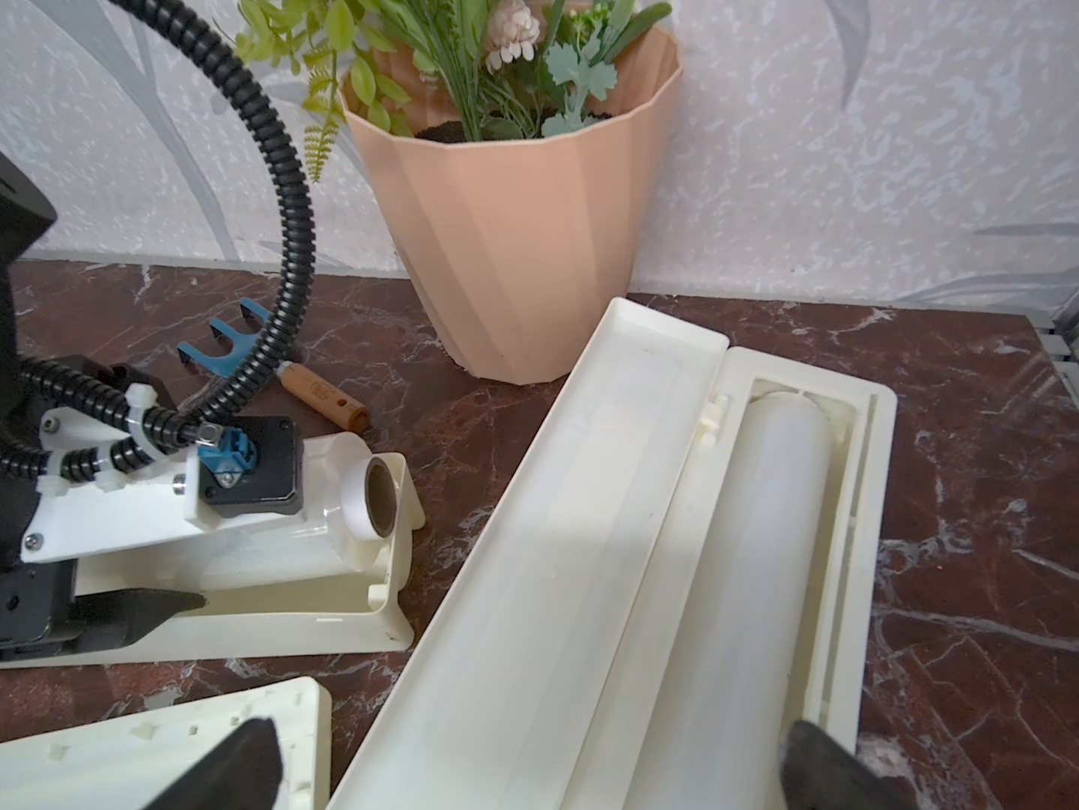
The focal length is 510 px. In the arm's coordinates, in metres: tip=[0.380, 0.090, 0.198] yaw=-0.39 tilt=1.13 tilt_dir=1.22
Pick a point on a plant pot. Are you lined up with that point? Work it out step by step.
Plant pot: at (517, 219)
Going straight down, the gripper lands at: (555, 807)
Offset right in the image: about -0.010 m
Offset up in the image: about 0.239 m
Image right, in the arm's axes = (cos(yaw), sin(yaw)) = (cos(-0.39), sin(-0.39)) = (0.925, -0.380)
Image up, in the arm's axes = (-sin(yaw), cos(yaw)) = (0.380, 0.925)
Move = offset right * image right + offset up * image up = -0.010 * (0.925, -0.380) + 0.239 * (0.380, 0.925) = (0.082, 0.225) m
New position = tip + move = (0.380, 0.090) + (0.082, 0.225) = (0.462, 0.315) m
Length of the move = sqrt(0.082^2 + 0.225^2) = 0.239 m
Lined up (within 0.02 m)? 0.239 >= 0.02, so no
